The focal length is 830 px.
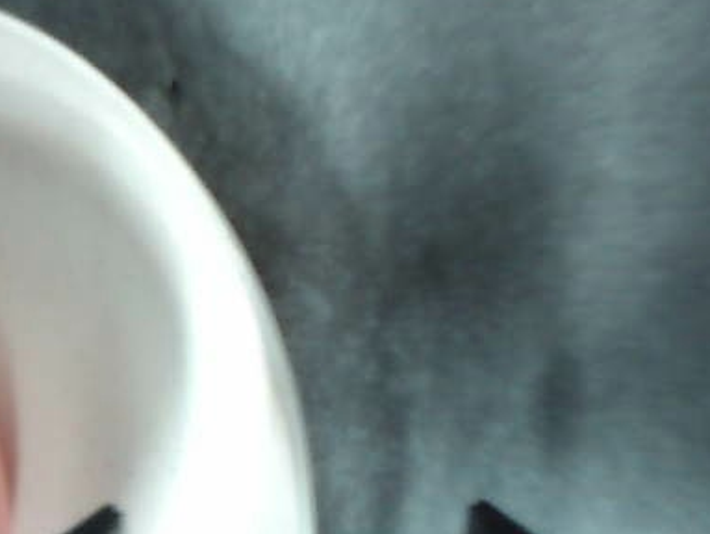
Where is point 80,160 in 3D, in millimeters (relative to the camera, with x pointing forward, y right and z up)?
(176, -58, 23)

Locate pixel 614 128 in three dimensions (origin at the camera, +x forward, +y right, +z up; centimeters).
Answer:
(15.0, 4.4, 2.3)

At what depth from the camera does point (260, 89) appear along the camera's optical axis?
0.558 ft

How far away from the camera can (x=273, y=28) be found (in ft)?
0.557

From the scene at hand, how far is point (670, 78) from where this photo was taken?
0.147 m

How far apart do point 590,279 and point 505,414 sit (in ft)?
0.093

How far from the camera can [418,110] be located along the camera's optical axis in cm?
16.0

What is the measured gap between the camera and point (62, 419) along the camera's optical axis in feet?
0.590

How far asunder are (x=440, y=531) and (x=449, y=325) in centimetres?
3.9

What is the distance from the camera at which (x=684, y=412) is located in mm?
144

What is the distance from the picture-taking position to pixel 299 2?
0.169 m

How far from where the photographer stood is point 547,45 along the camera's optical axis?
0.505ft

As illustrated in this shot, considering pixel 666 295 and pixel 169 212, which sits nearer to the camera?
pixel 666 295

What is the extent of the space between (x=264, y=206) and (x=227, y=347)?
0.029 meters

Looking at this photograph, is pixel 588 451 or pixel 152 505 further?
pixel 152 505

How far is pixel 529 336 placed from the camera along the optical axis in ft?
0.500

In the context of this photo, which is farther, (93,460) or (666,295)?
(93,460)

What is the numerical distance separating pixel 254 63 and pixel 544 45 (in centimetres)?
5.6

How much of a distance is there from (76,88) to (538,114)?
9.0 cm

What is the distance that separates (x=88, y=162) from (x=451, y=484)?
99mm

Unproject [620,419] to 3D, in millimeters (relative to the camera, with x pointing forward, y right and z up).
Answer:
(147, 46, -27)
